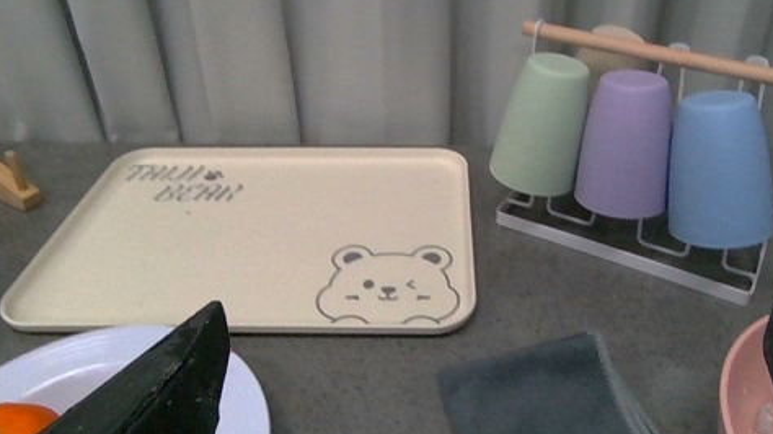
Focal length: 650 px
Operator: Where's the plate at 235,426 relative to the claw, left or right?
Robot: left
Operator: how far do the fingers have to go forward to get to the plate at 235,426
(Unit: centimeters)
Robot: About 18.8 cm, forward only.
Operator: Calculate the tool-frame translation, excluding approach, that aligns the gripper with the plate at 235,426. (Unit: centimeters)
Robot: Shift 12.8 cm to the left and 26.3 cm down.
